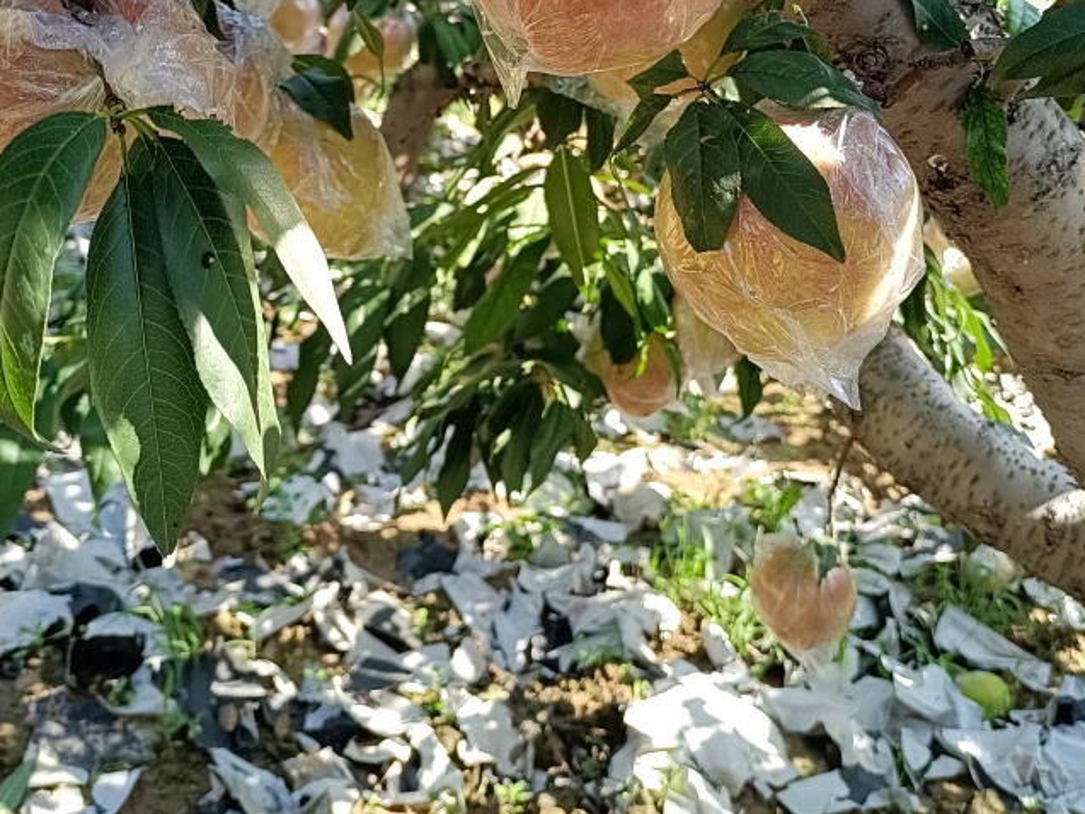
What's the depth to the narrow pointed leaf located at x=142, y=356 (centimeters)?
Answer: 44.4 cm
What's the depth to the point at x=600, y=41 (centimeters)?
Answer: 53.6 cm
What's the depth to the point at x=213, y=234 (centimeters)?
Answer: 45.3 cm
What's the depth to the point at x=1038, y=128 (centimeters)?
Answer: 70.6 cm
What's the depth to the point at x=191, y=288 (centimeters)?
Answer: 43.9 cm
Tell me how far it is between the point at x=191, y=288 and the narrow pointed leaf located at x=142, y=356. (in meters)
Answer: 0.025 m
